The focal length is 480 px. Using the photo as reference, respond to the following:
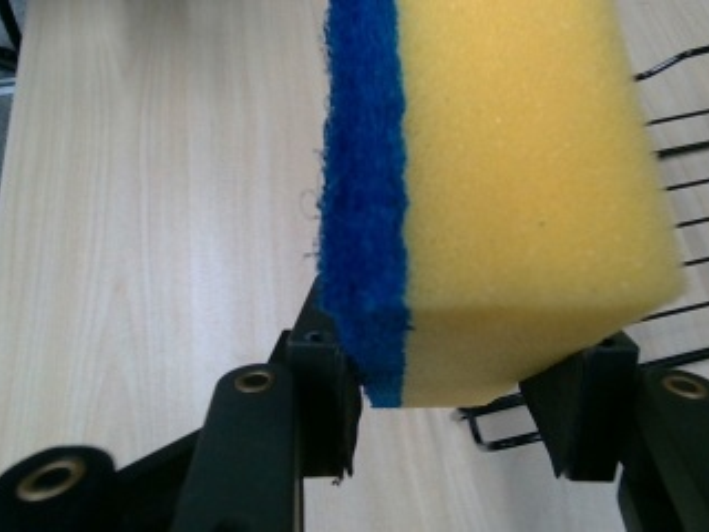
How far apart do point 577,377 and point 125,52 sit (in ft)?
1.132

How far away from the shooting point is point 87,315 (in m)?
0.250

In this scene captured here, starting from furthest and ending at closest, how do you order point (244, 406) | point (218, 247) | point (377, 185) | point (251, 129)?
point (251, 129) > point (218, 247) > point (244, 406) > point (377, 185)

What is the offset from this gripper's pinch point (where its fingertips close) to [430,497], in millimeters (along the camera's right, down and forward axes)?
(15, 91, 88)

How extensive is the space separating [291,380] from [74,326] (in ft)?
0.721

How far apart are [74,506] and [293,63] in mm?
291

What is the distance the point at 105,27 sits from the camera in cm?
33.1

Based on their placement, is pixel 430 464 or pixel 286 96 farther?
pixel 286 96

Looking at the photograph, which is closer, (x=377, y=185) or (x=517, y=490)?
(x=377, y=185)

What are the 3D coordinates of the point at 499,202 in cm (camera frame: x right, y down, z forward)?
(1.3, -0.6, 4.3)

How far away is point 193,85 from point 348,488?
247 mm

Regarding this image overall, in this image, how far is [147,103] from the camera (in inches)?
11.84

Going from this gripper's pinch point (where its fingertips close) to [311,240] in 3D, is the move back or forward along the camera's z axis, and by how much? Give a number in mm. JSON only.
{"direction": "forward", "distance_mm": 141}

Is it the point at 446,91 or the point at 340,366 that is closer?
the point at 446,91

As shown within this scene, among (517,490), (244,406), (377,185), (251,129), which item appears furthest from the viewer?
(251,129)

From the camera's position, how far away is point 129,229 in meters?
0.267

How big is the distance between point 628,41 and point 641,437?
0.983 ft

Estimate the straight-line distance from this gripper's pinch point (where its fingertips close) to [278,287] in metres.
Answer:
0.144

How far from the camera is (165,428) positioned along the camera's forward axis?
0.224 m

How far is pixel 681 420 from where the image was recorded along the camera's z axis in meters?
0.057

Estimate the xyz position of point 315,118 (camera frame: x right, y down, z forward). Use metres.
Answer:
(-0.022, -0.086, 0.283)

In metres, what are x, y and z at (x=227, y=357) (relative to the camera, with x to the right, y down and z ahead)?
(-0.060, 0.044, 0.233)

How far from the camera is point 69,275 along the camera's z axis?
0.852 ft

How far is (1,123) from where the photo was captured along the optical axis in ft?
3.920

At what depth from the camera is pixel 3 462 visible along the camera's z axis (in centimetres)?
22.6

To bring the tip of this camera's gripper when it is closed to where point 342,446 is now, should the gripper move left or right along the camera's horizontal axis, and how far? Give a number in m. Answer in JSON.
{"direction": "left", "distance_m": 0.019}

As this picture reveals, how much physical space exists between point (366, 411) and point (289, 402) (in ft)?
0.515
